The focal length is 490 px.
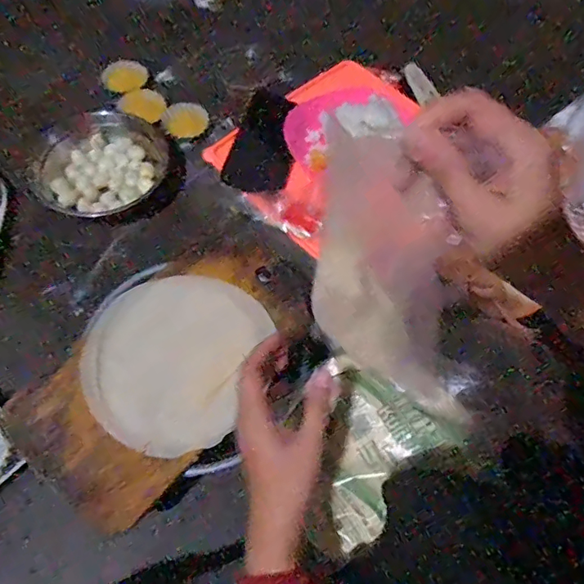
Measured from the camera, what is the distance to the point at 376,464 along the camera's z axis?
46.1cm

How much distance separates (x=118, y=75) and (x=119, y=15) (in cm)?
13.7

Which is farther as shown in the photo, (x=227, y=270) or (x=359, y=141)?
(x=359, y=141)

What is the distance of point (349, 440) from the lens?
47.3 centimetres

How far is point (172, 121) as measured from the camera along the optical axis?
0.77 meters

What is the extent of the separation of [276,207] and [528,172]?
0.40 m

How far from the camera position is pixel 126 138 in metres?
0.74

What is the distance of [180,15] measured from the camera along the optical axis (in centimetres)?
86.5

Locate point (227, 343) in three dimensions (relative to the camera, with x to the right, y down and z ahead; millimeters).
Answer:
(-69, 55, 524)

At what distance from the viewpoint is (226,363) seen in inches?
20.25

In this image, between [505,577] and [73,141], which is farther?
[73,141]

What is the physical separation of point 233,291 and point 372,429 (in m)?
0.21

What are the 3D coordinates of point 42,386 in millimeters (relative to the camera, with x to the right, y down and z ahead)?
(-249, 94, 490)

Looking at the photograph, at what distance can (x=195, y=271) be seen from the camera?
56.2 cm

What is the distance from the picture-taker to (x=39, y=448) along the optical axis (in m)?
0.47

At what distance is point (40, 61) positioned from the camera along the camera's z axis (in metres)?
0.77

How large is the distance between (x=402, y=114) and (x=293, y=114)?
0.16 m

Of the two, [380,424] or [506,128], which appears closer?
[506,128]

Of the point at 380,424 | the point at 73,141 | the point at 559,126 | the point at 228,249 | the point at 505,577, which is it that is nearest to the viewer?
the point at 505,577

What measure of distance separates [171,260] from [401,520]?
366 mm

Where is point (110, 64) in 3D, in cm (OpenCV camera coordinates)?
(-28.9, -36.4, 78.4)

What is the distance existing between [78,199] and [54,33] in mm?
330

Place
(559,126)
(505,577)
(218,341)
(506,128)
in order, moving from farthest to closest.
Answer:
1. (559,126)
2. (218,341)
3. (505,577)
4. (506,128)
